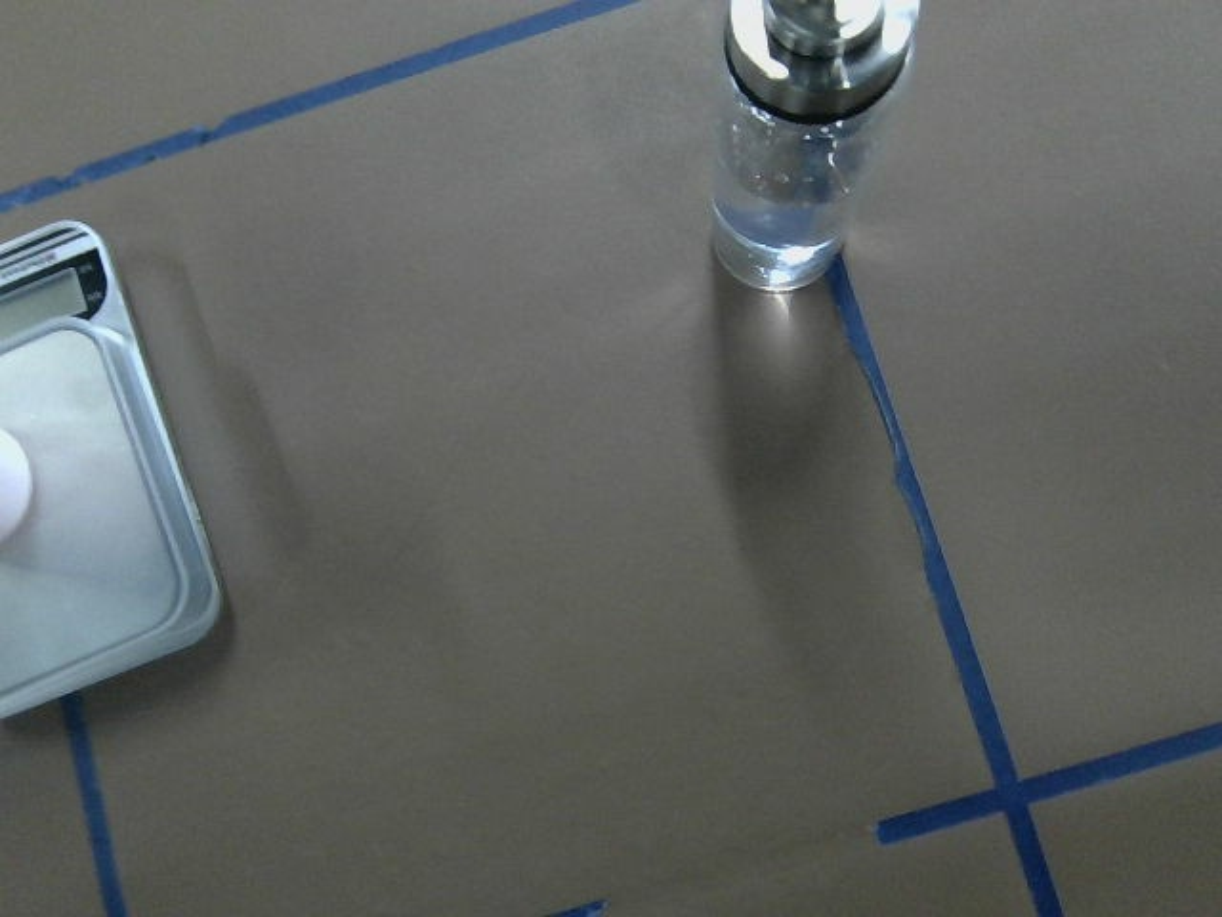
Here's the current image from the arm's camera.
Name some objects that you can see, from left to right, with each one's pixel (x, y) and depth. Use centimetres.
1. white round object: [16, 476]; 37.5 cm
2. silver digital scale: [105, 566]; 38.3 cm
3. clear glass bottle: [808, 86]; 24.6 cm

